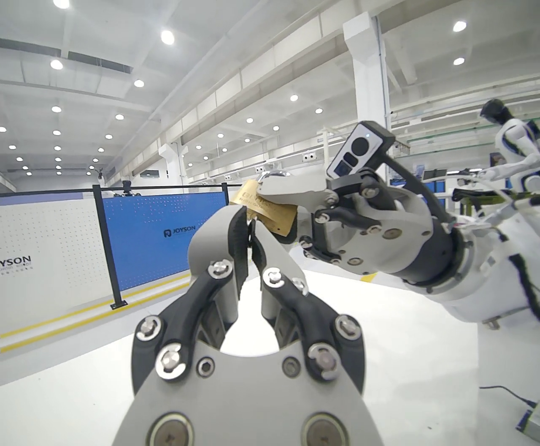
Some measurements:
The camera sees the point at (383, 189) at a depth of 0.13 meters.
The camera sees the point at (161, 269) at a depth of 2.17 meters.
The camera sees the point at (214, 12) at a depth of 2.96 meters.
The camera sees the point at (123, 267) at a depth of 1.92 meters.
The camera sees the point at (105, 311) at a depth of 1.75 meters.
The camera sees the point at (63, 382) at a depth of 0.33 meters.
The point at (459, 138) is at a depth of 4.27 meters.
